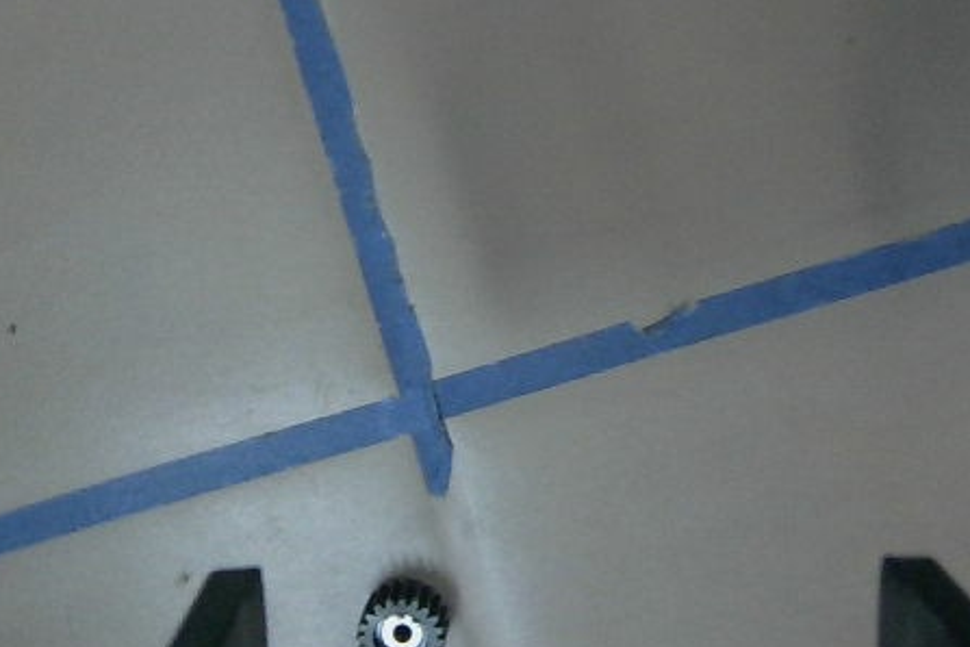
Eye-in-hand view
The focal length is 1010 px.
depth at the gear:
251 millimeters
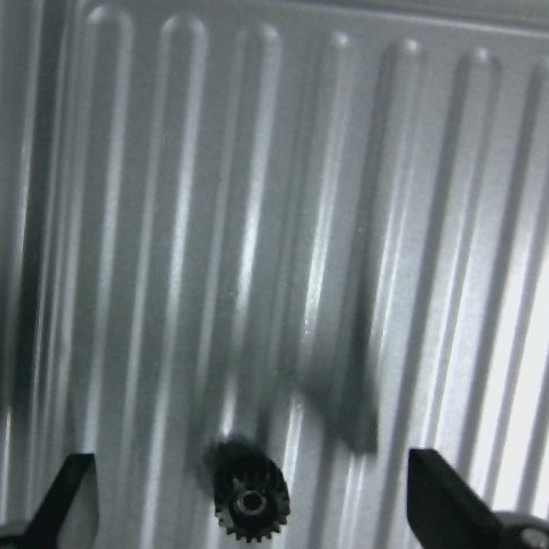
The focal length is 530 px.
depth at the gear:
154 millimeters
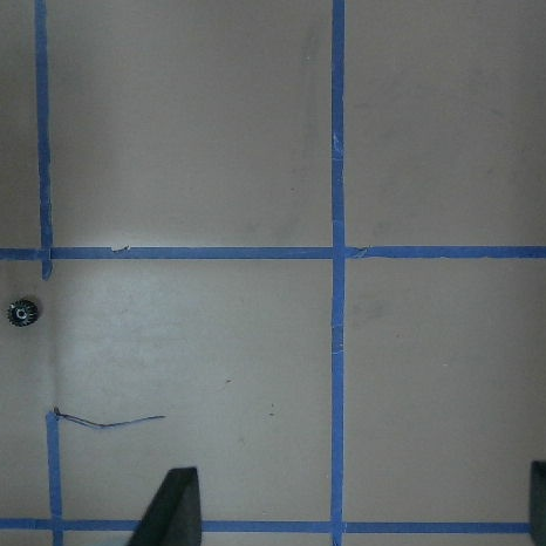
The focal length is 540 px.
depth at the small black toothed bearing gear:
460 millimeters
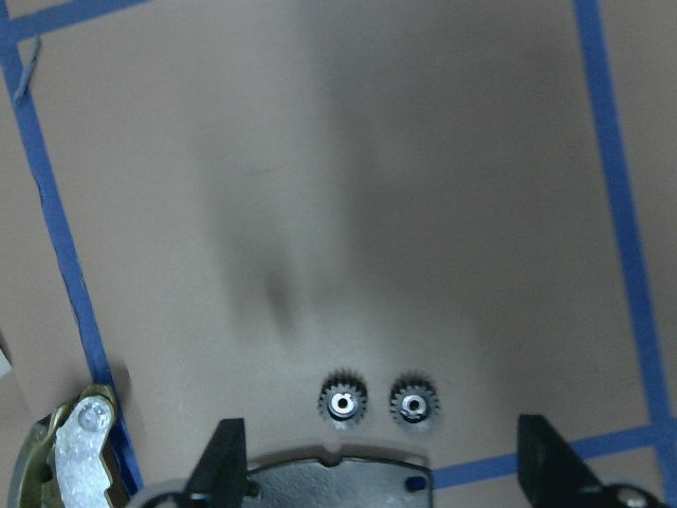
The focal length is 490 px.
depth at the gear near (342, 404):
223 millimeters
